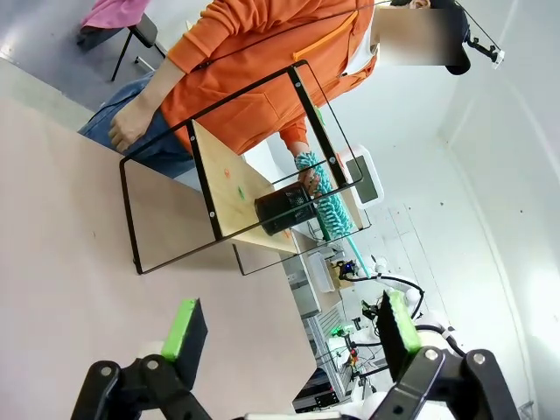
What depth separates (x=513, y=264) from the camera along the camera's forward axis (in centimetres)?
268.3

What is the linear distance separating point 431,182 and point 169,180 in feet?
10.99

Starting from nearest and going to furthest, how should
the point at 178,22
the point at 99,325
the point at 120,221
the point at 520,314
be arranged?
the point at 99,325 < the point at 120,221 < the point at 178,22 < the point at 520,314

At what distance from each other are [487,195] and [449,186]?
1.803ft

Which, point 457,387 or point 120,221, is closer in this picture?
point 457,387

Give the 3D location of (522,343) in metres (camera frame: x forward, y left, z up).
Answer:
(2.775, -2.927, -1.554)

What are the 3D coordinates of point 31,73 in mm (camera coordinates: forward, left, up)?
(964, 1088, 614)

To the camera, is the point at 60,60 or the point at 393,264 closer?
the point at 60,60

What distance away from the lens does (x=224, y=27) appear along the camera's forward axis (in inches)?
20.04

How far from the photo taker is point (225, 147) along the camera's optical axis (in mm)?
563

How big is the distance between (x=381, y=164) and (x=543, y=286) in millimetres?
2235

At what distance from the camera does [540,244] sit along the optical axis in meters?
2.03

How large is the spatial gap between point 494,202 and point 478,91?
120.2 cm

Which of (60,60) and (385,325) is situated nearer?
(385,325)

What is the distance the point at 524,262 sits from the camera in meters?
2.42

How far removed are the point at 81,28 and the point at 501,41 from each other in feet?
8.49

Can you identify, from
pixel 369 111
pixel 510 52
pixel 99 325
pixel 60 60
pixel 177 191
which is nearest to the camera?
pixel 99 325

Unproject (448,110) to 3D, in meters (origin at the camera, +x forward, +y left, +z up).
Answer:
(2.794, -1.714, 1.062)

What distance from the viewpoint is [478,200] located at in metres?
3.08

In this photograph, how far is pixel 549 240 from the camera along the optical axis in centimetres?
186.8

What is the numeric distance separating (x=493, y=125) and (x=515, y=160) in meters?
0.34

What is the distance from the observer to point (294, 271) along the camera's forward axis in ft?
6.37

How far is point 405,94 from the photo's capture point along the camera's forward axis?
238.7 centimetres
